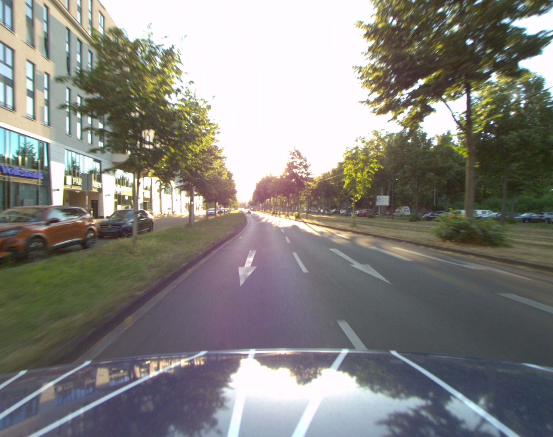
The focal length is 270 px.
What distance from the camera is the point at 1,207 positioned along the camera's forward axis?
17660mm

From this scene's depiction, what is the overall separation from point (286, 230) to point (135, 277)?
15.3m

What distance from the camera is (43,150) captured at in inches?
842

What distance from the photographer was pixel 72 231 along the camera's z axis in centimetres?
790

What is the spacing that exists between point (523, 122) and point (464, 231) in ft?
49.2

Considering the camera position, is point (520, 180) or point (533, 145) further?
point (520, 180)

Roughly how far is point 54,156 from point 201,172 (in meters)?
14.5

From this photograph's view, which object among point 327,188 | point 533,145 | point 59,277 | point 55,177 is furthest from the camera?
point 327,188

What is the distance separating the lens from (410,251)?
10.6 meters

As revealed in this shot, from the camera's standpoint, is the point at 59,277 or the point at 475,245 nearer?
the point at 59,277

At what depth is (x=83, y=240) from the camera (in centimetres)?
855

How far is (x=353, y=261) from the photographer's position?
8.73 meters

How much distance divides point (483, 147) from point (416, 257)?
59.7 ft

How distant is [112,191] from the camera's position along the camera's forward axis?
33169 mm

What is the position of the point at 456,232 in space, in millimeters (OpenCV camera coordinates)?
(6258, 477, 10282)

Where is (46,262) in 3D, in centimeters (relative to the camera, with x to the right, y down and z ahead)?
(-669, 128, 738)

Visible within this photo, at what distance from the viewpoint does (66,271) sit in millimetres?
5719

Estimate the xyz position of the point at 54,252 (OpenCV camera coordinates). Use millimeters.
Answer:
(-6207, 940, 7123)

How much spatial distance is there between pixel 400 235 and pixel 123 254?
13480 millimetres

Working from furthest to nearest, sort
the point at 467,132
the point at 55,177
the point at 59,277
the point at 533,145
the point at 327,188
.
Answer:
the point at 327,188
the point at 55,177
the point at 533,145
the point at 467,132
the point at 59,277

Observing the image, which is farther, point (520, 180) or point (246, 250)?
point (520, 180)

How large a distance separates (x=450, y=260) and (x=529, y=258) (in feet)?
6.05

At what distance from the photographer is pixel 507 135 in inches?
784
